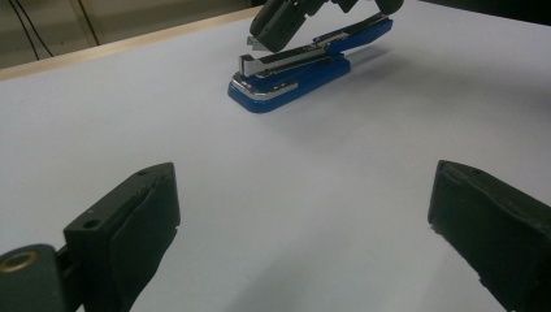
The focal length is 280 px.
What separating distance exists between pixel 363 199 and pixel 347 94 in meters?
0.13

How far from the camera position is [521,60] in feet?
1.12

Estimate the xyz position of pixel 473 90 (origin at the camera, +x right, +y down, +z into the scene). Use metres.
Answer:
(0.205, -0.068, 0.290)

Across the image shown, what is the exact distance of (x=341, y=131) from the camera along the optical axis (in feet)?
0.78

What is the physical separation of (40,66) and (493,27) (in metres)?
0.64

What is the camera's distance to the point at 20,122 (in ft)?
0.80

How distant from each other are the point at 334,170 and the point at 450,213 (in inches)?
4.79

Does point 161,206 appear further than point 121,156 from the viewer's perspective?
No

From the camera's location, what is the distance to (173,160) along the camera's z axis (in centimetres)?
21.0

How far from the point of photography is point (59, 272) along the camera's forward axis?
0.05m

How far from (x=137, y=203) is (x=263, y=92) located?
7.59 inches

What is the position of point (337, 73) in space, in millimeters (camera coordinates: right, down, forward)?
(65, -88, 298)

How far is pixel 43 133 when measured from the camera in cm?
23.3

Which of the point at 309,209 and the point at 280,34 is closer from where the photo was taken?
the point at 309,209

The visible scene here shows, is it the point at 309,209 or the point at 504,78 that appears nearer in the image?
the point at 309,209

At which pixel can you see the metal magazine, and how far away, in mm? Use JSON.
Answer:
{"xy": [280, 61], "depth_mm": 263}

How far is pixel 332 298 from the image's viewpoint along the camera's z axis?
0.460 ft

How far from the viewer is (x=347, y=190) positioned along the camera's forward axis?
191mm
